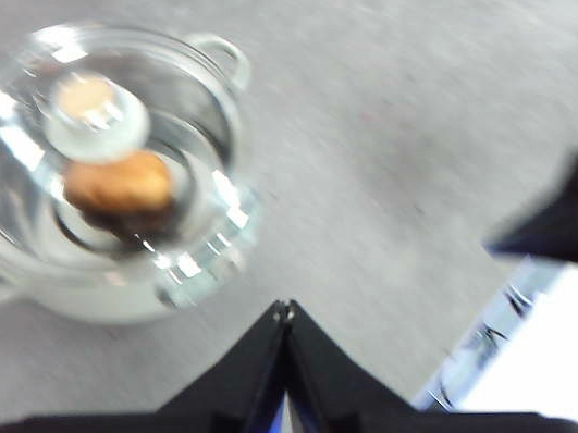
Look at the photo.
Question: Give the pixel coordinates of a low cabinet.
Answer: I'd need a view that shows the low cabinet, and this one doesn't.

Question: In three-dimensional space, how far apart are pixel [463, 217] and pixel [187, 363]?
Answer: Roughly 34.0 centimeters.

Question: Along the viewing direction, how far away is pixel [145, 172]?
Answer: Roughly 42.3 centimeters.

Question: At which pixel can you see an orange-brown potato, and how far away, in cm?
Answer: [121, 186], 41.7 centimeters

